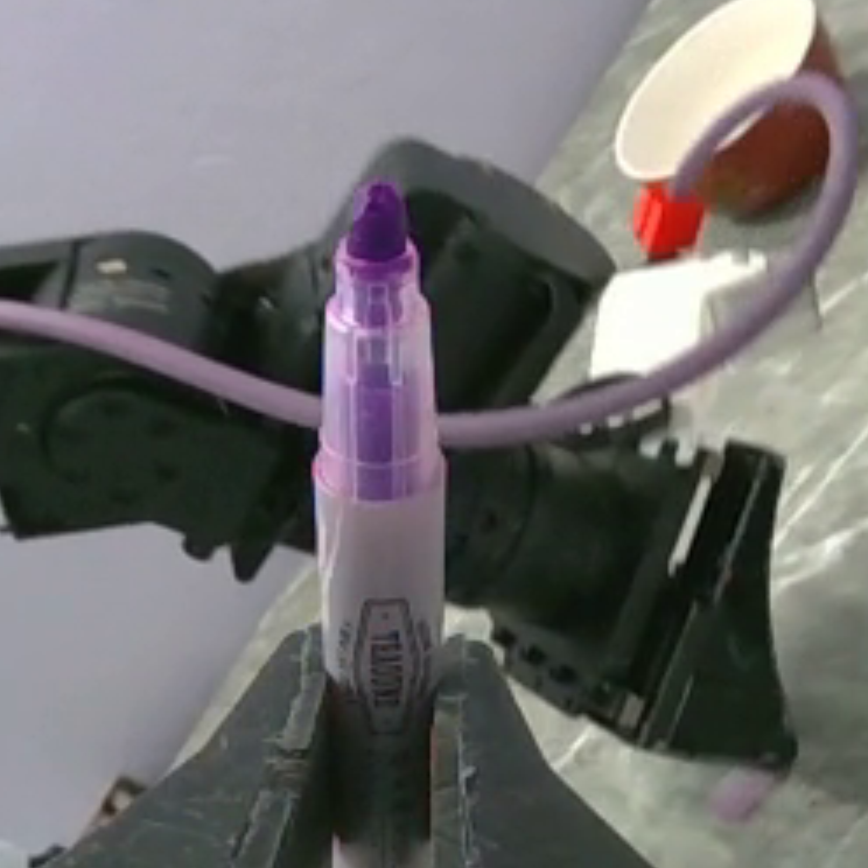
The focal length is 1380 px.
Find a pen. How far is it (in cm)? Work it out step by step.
Location: (383, 477)
Opposite edges: (323, 603), (442, 603)
Span in the image = 442 - 323 = 119 px
True span: about 1.0 cm
Distance from the camera = focal length * true span / span in the image = 1380 * 1.0 / 119 = 11.6 cm
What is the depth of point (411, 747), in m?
0.127
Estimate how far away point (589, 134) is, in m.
0.878
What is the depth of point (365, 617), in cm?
11.8
